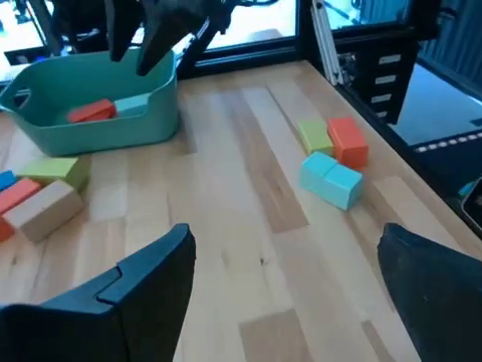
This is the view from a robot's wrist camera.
**Someone faces the lens and wants the orange-red block seen at (345,134). Starting from the green block seen at (48,170), which way should they reach, their right or left?**
left

**If you swept your gaze across the photo from one side edge to the other, which edge, right or left, should you start from to reach the orange-red block seen at (345,134) as late as possible?**
left

